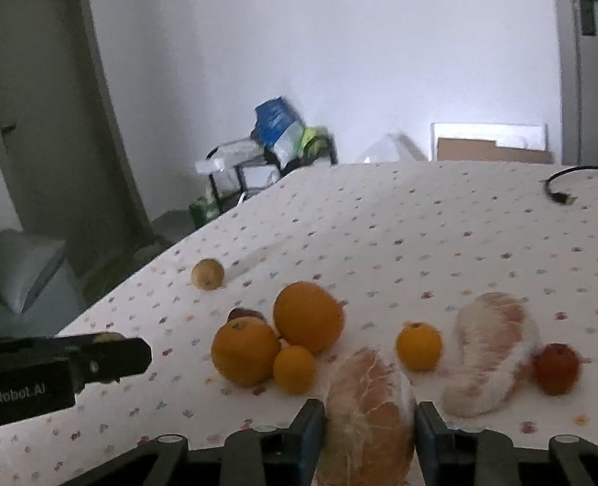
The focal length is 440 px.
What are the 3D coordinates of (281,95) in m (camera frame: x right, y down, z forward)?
(-0.101, -0.715, 2.053)

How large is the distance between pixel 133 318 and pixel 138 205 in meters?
2.61

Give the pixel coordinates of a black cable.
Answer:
[560,195]

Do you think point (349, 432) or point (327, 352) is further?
point (327, 352)

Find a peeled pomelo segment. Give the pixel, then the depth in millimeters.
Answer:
[369,421], 117 millimeters

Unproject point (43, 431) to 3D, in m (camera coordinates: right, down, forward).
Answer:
(-0.181, 0.117, 0.243)

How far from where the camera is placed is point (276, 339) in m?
0.24

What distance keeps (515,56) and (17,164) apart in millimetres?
2550

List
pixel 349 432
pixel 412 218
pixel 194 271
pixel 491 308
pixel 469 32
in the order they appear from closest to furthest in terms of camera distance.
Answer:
1. pixel 349 432
2. pixel 491 308
3. pixel 194 271
4. pixel 412 218
5. pixel 469 32

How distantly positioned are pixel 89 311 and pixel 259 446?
349 millimetres

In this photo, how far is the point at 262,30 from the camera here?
6.362ft

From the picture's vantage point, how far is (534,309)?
0.23 m

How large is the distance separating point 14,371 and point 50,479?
13.2 cm

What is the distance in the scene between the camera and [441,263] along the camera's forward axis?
1.020ft

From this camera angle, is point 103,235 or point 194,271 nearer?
point 194,271

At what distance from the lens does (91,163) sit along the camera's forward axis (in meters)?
2.53

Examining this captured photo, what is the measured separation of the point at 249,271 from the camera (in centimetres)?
37.2

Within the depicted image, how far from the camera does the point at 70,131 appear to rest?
2.40 m

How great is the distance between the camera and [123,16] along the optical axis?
2.33 metres

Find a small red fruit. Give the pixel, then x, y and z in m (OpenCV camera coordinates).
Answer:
(554, 367), at (0.118, 0.056, 0.173)
